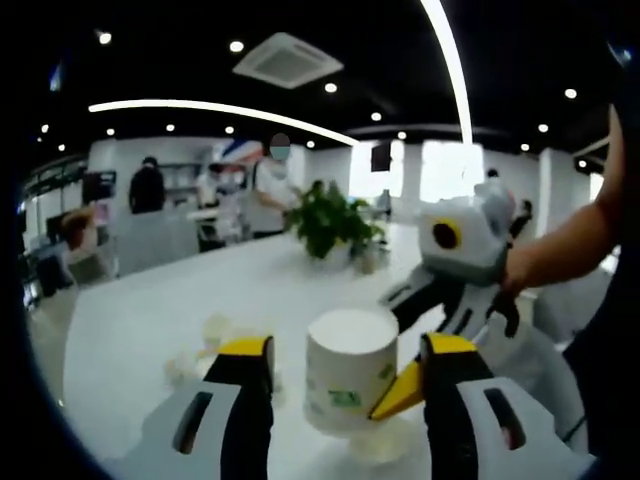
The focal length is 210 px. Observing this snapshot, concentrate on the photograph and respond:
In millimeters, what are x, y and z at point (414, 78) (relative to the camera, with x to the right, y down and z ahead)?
(1069, -2445, 2267)

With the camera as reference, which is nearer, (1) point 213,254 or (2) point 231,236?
(1) point 213,254

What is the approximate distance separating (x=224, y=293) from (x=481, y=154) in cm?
530.3

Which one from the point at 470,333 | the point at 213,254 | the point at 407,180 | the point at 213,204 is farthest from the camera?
the point at 407,180

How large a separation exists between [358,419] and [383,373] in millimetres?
41

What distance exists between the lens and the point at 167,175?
3235 millimetres

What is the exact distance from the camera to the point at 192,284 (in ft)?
2.06

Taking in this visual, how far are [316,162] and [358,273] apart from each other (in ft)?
18.89

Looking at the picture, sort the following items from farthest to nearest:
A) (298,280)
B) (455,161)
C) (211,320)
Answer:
(455,161) > (298,280) > (211,320)

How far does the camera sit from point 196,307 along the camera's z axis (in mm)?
500

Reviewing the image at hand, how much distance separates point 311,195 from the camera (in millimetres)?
858

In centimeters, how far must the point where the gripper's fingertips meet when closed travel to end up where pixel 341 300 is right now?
51.0

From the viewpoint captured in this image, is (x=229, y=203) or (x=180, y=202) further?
(x=180, y=202)

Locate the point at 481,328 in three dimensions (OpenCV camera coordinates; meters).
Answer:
(0.098, 0.058, 0.117)

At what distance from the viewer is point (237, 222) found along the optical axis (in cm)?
249.1

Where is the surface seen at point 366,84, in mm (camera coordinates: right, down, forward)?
(402, -2575, 2678)

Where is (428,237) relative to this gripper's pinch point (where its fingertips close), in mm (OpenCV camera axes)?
(76, -57, 46)

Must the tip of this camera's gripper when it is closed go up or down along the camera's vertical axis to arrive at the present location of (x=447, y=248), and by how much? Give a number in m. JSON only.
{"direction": "up", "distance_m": 0.048}

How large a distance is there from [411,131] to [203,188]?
4755 mm

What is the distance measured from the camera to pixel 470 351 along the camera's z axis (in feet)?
0.24

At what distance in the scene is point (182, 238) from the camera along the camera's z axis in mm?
2156

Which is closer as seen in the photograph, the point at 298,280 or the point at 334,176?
the point at 298,280

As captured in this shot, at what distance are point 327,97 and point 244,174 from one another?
106.55 inches

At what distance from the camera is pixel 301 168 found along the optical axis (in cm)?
573.4

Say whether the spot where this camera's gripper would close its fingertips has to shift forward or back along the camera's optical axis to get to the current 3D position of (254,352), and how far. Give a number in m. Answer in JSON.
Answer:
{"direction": "back", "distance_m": 0.034}

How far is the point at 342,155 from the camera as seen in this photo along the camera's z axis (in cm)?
550.3

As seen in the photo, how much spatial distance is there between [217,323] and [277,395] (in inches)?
7.04
